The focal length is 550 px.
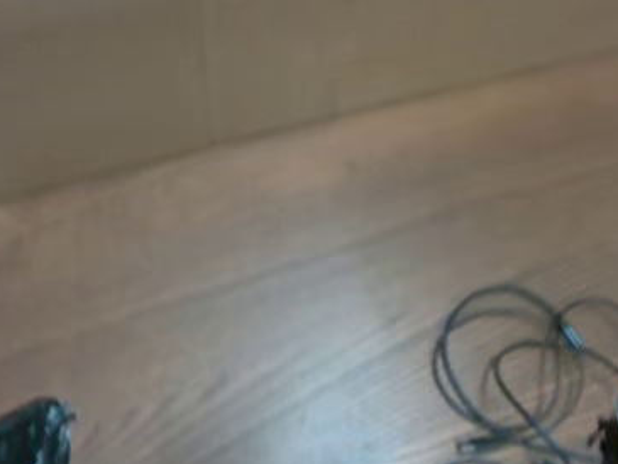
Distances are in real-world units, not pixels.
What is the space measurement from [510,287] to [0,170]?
534mm

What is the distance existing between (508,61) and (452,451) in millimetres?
486

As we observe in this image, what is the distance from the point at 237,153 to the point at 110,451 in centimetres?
33.3

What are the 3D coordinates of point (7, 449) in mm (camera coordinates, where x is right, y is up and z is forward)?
(-43, -31, 80)

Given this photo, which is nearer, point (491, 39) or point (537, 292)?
point (537, 292)

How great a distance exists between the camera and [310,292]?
1.860 feet

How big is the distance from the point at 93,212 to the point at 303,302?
24.1cm

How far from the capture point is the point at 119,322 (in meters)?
0.54

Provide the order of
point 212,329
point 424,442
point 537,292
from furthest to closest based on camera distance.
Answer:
1. point 537,292
2. point 212,329
3. point 424,442

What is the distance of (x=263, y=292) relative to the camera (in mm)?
564

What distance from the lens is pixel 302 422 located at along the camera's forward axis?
508 millimetres

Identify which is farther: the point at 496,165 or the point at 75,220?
the point at 496,165

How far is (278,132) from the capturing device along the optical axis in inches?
25.80

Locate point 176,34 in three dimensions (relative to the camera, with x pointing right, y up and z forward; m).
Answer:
(-0.116, 0.174, 0.495)

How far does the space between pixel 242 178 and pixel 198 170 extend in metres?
0.05

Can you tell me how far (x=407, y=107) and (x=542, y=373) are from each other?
35.1cm

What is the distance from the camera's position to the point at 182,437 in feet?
1.63

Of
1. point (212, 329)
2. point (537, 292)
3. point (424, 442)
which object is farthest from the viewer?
point (537, 292)

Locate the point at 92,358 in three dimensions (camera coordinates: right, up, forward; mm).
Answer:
(-201, -118, 524)

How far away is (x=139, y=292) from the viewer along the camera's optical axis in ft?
1.82

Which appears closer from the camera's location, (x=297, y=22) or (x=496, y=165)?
(x=297, y=22)

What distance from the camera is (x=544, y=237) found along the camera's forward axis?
24.11 inches

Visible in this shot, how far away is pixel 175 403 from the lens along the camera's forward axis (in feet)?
1.67
